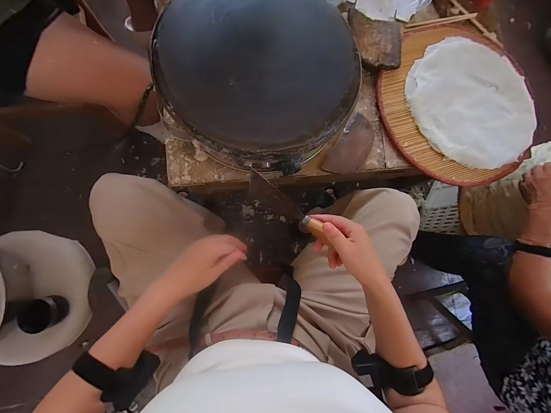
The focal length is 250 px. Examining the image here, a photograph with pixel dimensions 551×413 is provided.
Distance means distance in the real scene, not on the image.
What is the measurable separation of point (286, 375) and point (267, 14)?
0.568 meters

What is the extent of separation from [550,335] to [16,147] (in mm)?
1666

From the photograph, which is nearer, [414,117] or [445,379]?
[414,117]

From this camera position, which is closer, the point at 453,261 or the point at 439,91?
the point at 439,91

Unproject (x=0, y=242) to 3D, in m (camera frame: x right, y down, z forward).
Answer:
(-0.554, 0.073, 0.495)

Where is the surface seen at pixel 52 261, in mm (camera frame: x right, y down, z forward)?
(-462, 114, 510)

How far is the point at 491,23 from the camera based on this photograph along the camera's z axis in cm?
71.3

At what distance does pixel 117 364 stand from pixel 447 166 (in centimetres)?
76.1

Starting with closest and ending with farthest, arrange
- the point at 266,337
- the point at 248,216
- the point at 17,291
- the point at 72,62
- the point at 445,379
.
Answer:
the point at 266,337 → the point at 17,291 → the point at 72,62 → the point at 248,216 → the point at 445,379

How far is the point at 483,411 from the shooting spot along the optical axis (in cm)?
104.0

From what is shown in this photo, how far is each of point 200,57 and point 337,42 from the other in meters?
0.256

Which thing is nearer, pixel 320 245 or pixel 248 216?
pixel 320 245

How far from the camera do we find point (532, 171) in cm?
64.0

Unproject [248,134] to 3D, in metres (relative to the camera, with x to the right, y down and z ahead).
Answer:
(-0.046, -0.122, 0.417)

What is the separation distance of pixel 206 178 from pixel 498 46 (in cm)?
88.3

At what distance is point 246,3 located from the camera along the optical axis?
0.456m

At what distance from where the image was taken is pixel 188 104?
16.25 inches

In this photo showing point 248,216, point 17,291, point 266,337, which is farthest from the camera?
point 248,216

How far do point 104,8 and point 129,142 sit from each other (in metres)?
0.611

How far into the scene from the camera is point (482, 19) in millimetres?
722

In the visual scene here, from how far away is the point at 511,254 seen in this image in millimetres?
603

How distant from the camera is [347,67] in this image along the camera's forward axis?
0.466m

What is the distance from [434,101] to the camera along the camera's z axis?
2.027 feet
